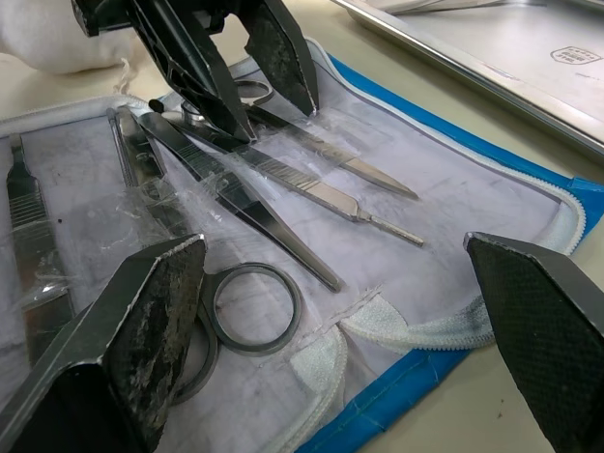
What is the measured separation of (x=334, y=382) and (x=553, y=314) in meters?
0.045

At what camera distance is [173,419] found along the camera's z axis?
3.27 inches

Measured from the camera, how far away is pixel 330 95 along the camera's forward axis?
0.557 feet

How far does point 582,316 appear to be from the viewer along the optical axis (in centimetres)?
6.0

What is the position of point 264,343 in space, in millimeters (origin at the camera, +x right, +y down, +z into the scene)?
(-9, 29, 95)

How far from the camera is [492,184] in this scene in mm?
124

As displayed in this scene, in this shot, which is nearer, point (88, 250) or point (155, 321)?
point (155, 321)

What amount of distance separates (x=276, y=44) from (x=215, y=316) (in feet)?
0.369

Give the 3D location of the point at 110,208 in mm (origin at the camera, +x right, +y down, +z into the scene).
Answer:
(-63, -6, 123)

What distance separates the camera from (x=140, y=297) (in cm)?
6.4

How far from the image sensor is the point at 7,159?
14.2 centimetres

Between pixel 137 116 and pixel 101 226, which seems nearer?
pixel 101 226

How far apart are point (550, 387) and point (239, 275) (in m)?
0.075

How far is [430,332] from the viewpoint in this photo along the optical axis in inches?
3.62

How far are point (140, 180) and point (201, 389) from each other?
7.8 cm

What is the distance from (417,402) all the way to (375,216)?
5.4 centimetres

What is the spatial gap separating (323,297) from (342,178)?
0.047 m

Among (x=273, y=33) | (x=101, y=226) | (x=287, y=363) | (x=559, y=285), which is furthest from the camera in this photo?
(x=273, y=33)

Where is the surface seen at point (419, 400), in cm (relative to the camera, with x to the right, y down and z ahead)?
(2.6, 3.9, 8.5)

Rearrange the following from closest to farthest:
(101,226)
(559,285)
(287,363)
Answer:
(559,285), (287,363), (101,226)

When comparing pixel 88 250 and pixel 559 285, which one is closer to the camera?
pixel 559 285

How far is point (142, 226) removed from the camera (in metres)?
0.117

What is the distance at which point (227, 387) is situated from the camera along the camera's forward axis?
8.8 cm
